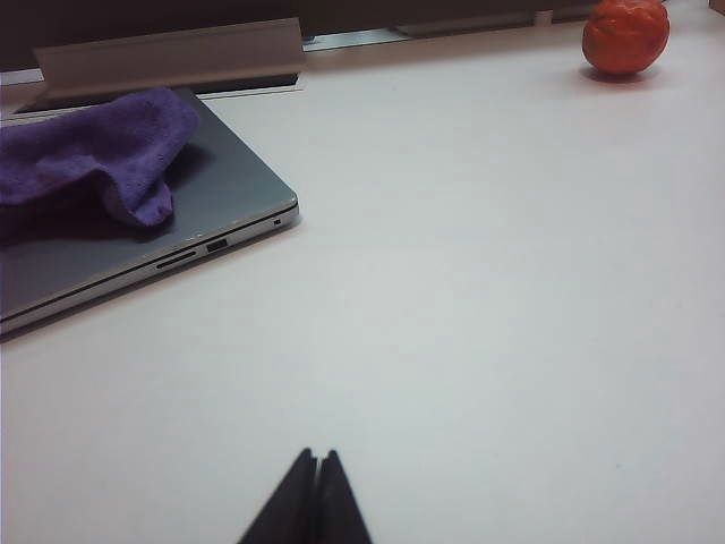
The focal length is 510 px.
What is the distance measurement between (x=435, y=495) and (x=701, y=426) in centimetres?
11.6

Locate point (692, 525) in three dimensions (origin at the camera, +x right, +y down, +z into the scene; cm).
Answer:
(11.8, 9.3, 18.7)

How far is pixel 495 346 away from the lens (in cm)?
26.4

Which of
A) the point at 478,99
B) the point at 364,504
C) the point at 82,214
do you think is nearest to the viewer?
the point at 364,504

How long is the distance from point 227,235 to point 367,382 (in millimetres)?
157

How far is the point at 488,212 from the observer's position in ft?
1.18

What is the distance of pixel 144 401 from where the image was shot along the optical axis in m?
0.26

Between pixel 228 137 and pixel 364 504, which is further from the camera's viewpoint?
pixel 228 137

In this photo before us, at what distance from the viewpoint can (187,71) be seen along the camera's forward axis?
2.309ft

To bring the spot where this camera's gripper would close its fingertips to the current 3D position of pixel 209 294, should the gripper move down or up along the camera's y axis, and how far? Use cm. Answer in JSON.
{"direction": "up", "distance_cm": 2.2}

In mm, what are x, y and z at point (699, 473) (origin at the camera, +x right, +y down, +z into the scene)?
(129, 79, 202)

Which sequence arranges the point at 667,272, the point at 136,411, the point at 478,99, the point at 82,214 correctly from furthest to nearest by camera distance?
the point at 478,99
the point at 82,214
the point at 667,272
the point at 136,411

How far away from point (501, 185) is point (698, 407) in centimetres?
20.8

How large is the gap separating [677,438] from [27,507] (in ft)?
0.91

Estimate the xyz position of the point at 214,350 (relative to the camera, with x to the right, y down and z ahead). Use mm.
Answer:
(-85, 44, 284)

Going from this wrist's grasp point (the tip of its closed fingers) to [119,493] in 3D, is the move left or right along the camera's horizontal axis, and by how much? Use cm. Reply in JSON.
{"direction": "left", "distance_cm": 9.9}

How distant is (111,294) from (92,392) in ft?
0.27

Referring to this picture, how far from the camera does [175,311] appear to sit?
315 mm

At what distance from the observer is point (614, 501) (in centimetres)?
19.7

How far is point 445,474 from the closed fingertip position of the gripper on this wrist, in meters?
0.13

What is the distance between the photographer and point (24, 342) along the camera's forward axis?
0.31 meters

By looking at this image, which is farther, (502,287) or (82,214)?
(82,214)

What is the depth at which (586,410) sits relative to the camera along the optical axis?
22.9 centimetres

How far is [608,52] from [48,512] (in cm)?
55.7

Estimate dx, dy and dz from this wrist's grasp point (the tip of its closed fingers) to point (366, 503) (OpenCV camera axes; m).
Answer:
(0.008, 0.056, 0.111)

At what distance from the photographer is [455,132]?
0.47 m

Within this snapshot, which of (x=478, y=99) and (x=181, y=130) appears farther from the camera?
(x=478, y=99)
